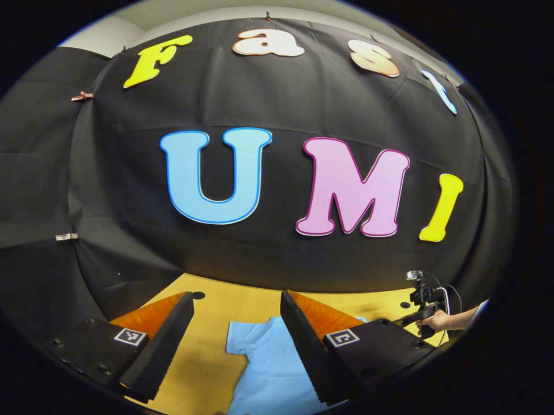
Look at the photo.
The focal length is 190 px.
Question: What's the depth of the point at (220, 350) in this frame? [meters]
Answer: 0.335 m.

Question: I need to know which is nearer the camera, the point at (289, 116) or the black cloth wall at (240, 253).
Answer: The point at (289, 116).

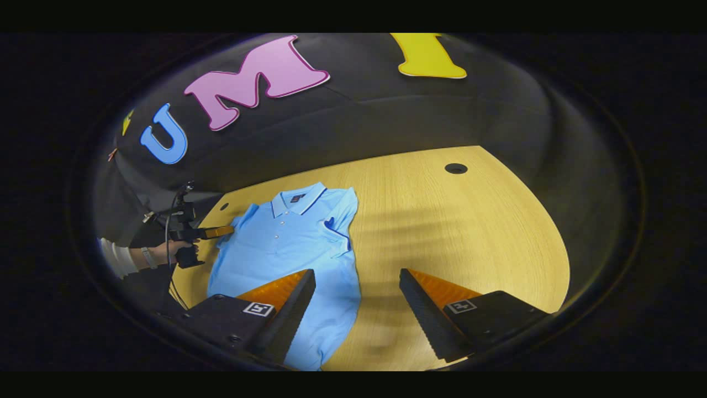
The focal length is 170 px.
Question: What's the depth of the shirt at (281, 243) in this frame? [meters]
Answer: 0.346 m.

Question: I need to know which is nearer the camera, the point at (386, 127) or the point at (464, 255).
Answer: The point at (464, 255).

